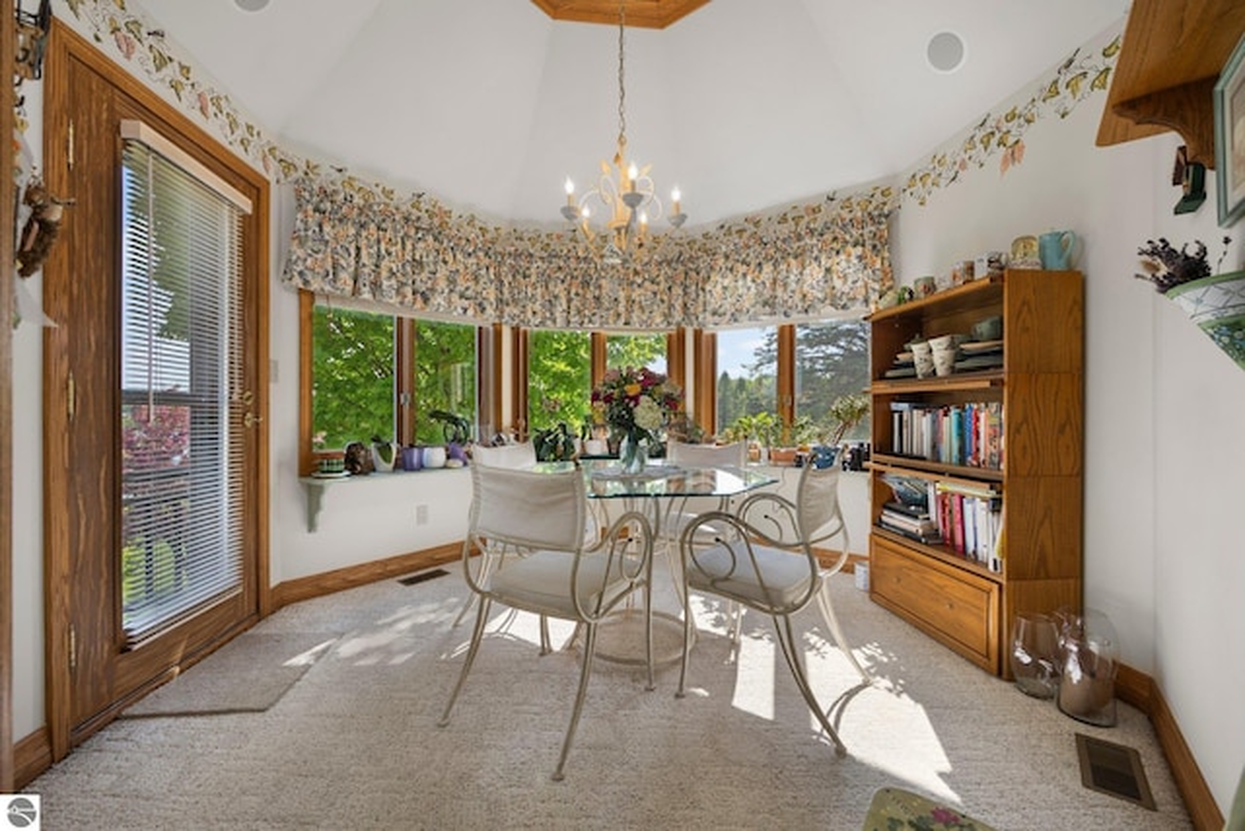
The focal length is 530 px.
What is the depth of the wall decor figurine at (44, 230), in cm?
123.5
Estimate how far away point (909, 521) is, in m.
2.72
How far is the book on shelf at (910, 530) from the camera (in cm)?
262.4
